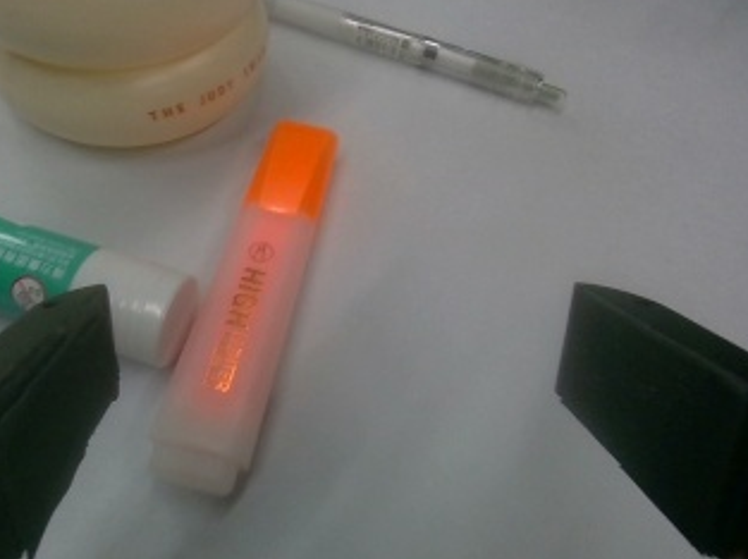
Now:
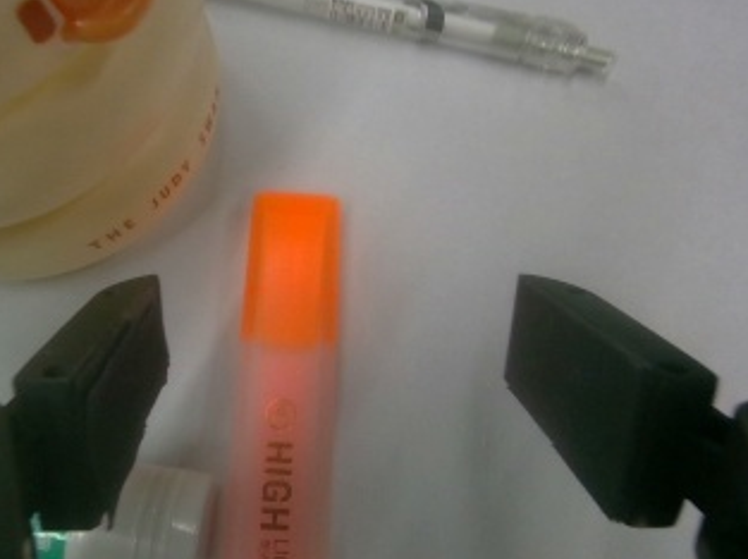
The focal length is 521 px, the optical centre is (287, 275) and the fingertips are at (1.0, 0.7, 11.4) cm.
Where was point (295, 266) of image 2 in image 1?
[295, 165]
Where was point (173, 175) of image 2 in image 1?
[218, 85]
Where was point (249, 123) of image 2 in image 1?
[282, 93]
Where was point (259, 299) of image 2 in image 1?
[264, 180]
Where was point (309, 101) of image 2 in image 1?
[329, 88]
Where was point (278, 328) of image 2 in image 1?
[274, 199]
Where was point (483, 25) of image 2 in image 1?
[467, 58]
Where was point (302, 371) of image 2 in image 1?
[285, 229]
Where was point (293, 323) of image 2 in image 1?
[285, 198]
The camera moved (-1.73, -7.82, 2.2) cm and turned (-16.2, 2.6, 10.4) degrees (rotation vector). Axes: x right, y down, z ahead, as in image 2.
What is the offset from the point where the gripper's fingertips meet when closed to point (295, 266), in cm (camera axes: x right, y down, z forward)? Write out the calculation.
In image 1: (295, 165)
Lens distortion: small
Without the rotation = (295, 165) rotated by (16.2, -2.6, -10.4) degrees = (234, 0)
Shift in y = 0 − 266 = -266 px
Pixels from centre = 0 − 275 = -275 px
Depth = (focal length × move down − pixels from centre × move ahead) / shift = (521 × (-7.82) − (-275) × 2.2) / (-266) = (-4074.22 − (-605)) / (-266) = -3469.22 / (-266) = 13.0 cm
Right of the camera = (x − centre x) × depth / focal length = (295 − 287) × 13.0 / 521 = 0.2 cm
Down from the camera = (y − centre y) × depth / focal length = (266 − 275) × 13.0 / 521 = -0.2 cm
From the fingertips = (right, down, depth) − fingertips = (0.2, -0.2, 13.0) − (1.0, 0.7, 11.4) = (-0.8, -0.9, 1.6) cm
Between the fingers? no
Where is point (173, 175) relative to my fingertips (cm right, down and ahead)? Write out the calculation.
In image 1: (218, 85)
Lens distortion: small
Without the rotation = (218, 85) rotated by (16.2, -2.6, -10.4) degrees = (127, -87)
Shift in y = -87 − 175 = -262 px
Pixels from centre = -87 − 275 = -362 px
Depth = (focal length × move down − pixels from centre × move ahead) / shift = (521 × (-7.82) − (-362) × 2.2) / (-262) = (-4074.22 − (-796.4)) / (-262) = -3277.82 / (-262) = 12.5 cm
Right of the camera = (x − centre x) × depth / focal length = (173 − 287) × 12.5 / 521 = -2.7 cm
Down from the camera = (y − centre y) × depth / focal length = (175 − 275) × 12.5 / 521 = -2.4 cm
From the fingertips = (right, down, depth) − fingertips = (-2.7, -2.4, 12.5) − (1.0, 0.7, 11.4) = (-3.7, -3.1, 1.1) cm
Between the fingers? no
